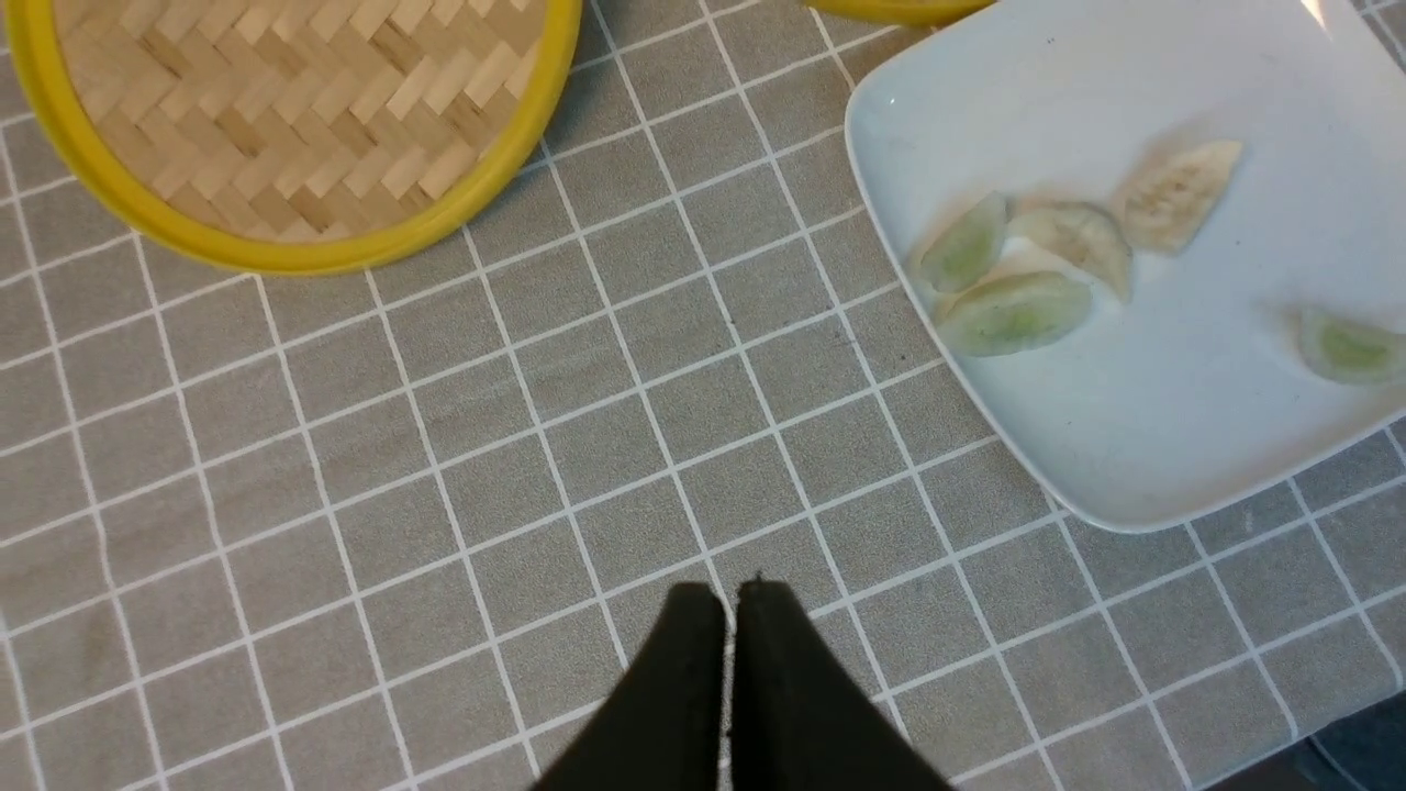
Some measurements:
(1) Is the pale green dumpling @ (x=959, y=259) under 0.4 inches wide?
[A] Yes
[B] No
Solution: B
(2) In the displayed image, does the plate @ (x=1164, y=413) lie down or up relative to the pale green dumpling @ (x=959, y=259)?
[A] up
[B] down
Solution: B
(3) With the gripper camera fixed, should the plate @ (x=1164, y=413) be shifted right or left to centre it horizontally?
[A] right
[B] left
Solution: B
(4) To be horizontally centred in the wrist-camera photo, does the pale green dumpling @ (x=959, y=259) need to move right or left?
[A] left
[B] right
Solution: A
